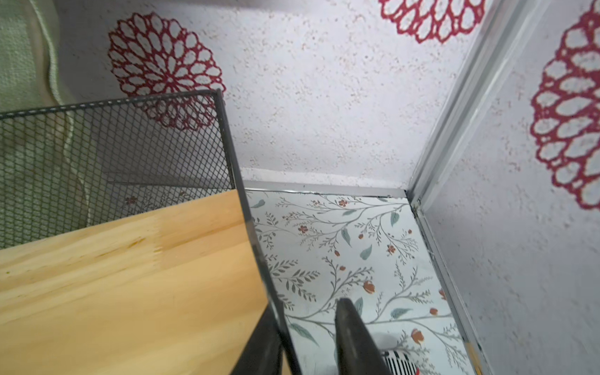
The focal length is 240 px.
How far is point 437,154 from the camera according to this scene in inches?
16.08

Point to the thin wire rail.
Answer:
(245, 209)

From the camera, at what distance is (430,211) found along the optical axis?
467 mm

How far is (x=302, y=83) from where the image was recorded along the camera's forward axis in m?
0.369

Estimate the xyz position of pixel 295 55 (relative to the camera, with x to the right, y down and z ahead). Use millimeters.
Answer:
(-6, -183, 343)

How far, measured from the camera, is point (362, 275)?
1.126 ft

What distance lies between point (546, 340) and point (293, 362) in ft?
1.064

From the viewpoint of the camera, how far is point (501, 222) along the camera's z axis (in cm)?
30.4

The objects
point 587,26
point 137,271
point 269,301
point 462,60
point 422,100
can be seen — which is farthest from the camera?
point 422,100

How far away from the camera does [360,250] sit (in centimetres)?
37.0

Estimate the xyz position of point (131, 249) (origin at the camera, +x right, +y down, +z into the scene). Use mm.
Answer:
(-114, 39, 168)

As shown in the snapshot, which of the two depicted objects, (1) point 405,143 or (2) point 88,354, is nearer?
(2) point 88,354

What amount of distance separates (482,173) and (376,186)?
0.632ft

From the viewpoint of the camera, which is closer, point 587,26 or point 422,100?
point 587,26

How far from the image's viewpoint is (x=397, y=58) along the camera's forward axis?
33.7 cm

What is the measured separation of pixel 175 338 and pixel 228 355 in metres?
0.031

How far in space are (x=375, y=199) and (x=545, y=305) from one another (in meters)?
0.251

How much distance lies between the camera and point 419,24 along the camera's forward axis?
0.306m
